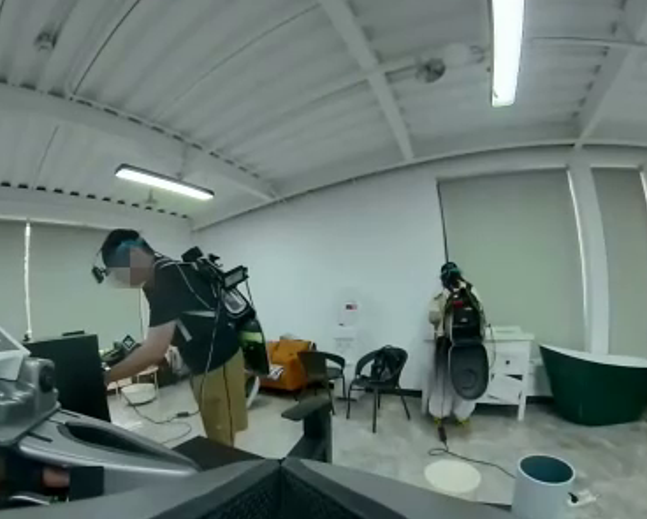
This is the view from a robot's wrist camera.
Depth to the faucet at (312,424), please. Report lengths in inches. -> Roughly 14.9 in from the viewpoint.
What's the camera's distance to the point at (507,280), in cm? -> Looks like 267.1 cm.
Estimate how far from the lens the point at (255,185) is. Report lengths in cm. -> Somewhere near 347.2 cm.
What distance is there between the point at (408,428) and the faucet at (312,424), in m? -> I get 2.110 m.
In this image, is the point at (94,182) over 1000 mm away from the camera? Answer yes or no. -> yes
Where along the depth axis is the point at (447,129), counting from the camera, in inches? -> I'd estimate 107.8 in.
